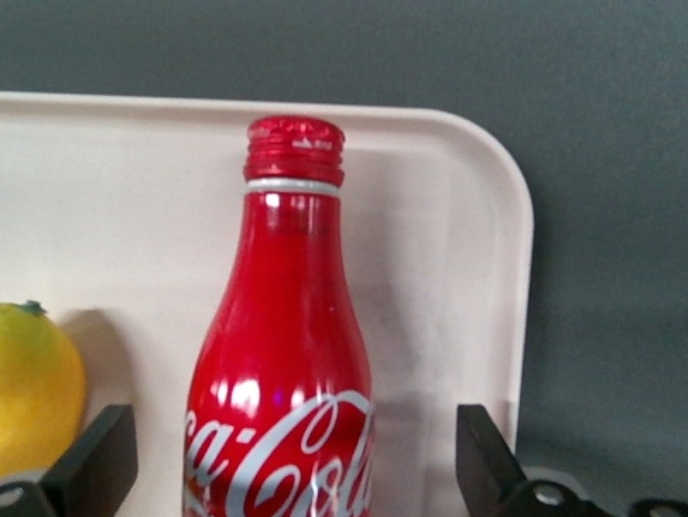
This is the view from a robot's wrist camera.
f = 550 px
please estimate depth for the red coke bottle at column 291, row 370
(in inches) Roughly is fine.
It's roughly 5 inches from the lens.

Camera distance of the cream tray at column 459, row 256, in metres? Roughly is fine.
About 0.18 metres.

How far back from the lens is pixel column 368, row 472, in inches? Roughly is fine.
6 inches from the camera.

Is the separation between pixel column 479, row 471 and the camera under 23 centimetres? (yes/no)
yes

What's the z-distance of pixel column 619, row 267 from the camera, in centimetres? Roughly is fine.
17 centimetres or so.

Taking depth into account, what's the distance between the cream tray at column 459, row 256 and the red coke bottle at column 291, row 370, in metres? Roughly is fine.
About 0.07 metres, straight-line.

